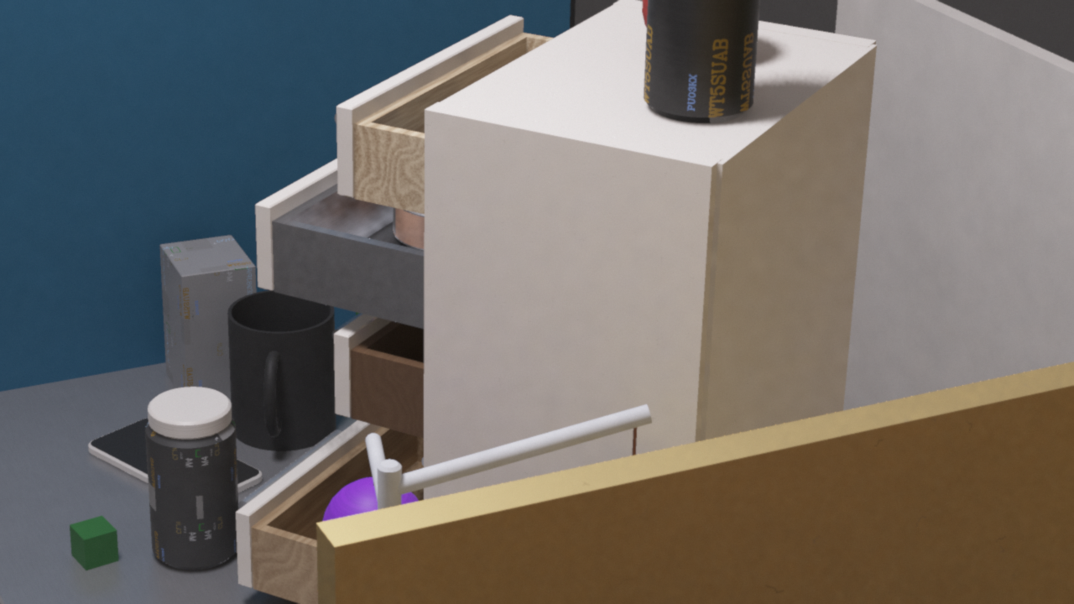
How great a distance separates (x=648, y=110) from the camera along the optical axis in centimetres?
138.4

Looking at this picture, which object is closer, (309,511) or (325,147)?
(309,511)

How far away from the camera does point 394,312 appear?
1477mm

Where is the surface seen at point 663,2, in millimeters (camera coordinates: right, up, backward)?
(78, 185, -1338)

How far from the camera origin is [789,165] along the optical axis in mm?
1409

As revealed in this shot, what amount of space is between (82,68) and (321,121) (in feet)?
0.761

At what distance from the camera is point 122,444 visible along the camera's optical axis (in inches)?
73.10

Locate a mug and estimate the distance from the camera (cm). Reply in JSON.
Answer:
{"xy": [281, 371], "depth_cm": 183.8}

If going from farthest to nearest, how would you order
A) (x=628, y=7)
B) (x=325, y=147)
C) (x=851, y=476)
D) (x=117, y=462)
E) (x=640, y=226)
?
1. (x=325, y=147)
2. (x=117, y=462)
3. (x=628, y=7)
4. (x=640, y=226)
5. (x=851, y=476)

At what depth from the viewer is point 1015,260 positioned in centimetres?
202.6

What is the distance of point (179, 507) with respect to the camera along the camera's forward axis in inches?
65.32

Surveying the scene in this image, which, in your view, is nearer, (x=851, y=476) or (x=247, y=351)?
(x=851, y=476)

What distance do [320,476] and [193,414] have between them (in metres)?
0.113

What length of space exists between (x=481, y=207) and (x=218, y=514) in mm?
423

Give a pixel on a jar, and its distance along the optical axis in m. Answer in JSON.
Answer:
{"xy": [192, 477], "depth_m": 1.649}

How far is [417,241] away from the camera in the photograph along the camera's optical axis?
62.07 inches

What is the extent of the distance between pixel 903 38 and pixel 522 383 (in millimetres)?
866

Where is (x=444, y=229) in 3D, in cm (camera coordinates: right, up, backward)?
(-6.0, 4.7, -139.9)

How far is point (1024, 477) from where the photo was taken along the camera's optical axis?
0.994 m
